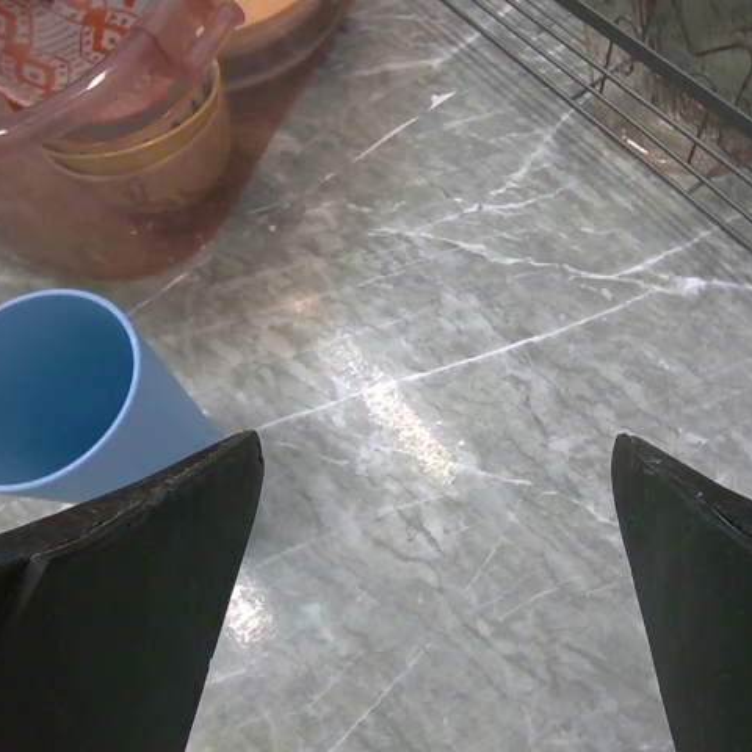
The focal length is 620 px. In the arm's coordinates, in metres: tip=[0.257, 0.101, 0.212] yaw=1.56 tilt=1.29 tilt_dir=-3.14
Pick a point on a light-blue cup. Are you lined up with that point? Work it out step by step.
Light-blue cup: at (65, 411)
Spot straight below the gripper: (461, 559)
Gap right in the picture ~ -0.196 m
Gap up in the picture ~ 0.061 m
Picture right, in the arm's axes = (cos(yaw), sin(yaw)) = (cos(1.56), sin(1.56)) = (0.011, 1.000)
Picture up, in the arm's axes = (-sin(yaw), cos(yaw)) = (-1.000, 0.011)
Move = gap right * picture right + gap up * picture up = -0.196 * (0.011, 1.000) + 0.061 * (-1.000, 0.011) = (-0.063, -0.195) m
New position = tip + move = (0.257, 0.101) + (-0.063, -0.195) = (0.194, -0.094) m
Distance to move = sqrt((-0.063)**2 + (-0.195)**2) = 0.205 m
Lined up (within 0.02 m)? 0.205 >= 0.02, so no
